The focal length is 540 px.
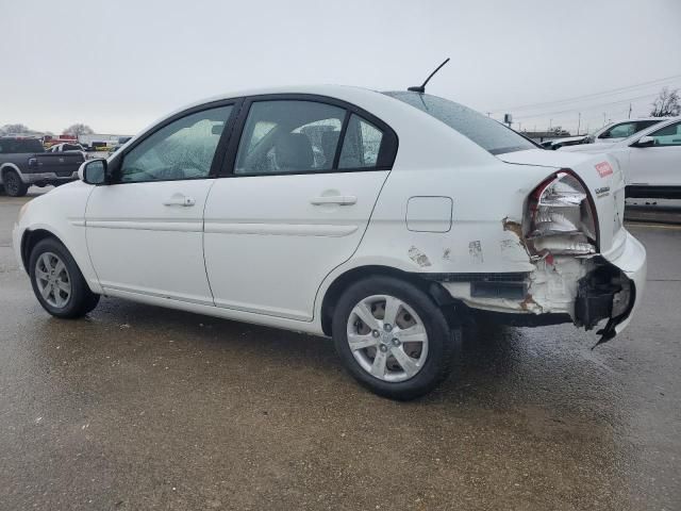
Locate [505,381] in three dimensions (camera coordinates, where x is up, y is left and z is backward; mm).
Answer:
(-752, -986, -3215)

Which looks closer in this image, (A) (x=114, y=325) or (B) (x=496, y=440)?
(B) (x=496, y=440)

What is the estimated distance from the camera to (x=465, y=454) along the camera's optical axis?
2498 millimetres

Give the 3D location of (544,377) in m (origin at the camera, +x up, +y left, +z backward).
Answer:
(-0.74, -1.24, -3.28)

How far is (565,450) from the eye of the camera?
2.51 metres

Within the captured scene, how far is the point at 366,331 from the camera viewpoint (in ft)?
9.89

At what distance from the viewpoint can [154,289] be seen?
379cm

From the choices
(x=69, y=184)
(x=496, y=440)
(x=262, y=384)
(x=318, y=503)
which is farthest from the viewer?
(x=69, y=184)

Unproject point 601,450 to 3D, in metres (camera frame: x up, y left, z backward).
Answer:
(-0.91, -1.21, -2.50)

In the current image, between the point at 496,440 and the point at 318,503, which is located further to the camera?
the point at 496,440

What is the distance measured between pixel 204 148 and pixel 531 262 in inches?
86.1

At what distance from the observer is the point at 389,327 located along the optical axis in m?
2.87

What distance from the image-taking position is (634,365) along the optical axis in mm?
3416

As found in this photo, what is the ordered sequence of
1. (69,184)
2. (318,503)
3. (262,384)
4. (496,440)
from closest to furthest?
(318,503) < (496,440) < (262,384) < (69,184)

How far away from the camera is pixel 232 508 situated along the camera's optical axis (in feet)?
7.06

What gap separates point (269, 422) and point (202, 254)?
120cm

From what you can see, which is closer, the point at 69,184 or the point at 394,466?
the point at 394,466

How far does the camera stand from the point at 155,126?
12.4 ft

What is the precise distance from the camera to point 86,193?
4062mm

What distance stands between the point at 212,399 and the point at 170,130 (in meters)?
1.89

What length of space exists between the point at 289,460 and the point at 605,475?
1.38m

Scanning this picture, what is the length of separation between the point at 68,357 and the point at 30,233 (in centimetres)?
136

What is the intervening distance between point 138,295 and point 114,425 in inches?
51.9
